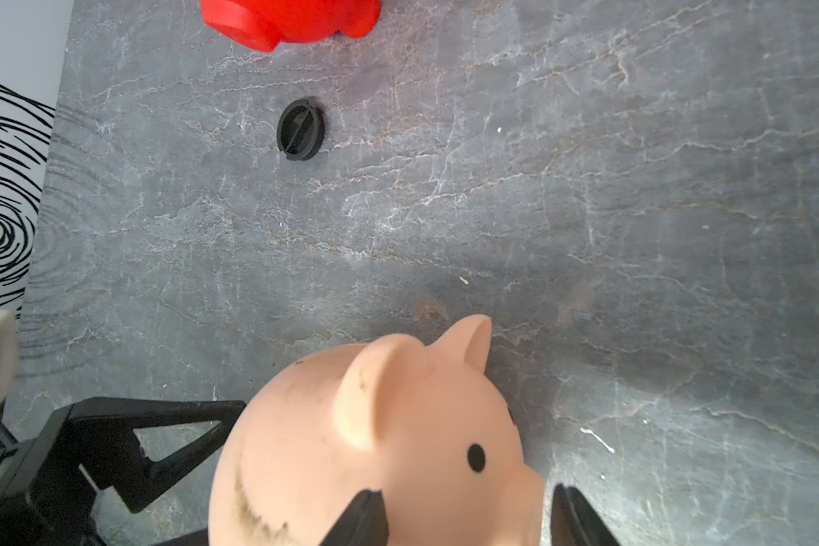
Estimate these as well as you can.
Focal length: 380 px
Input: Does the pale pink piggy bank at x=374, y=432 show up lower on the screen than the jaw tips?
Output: no
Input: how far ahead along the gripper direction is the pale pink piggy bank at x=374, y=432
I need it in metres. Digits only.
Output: 0.013
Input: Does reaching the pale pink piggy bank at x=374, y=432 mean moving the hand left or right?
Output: left
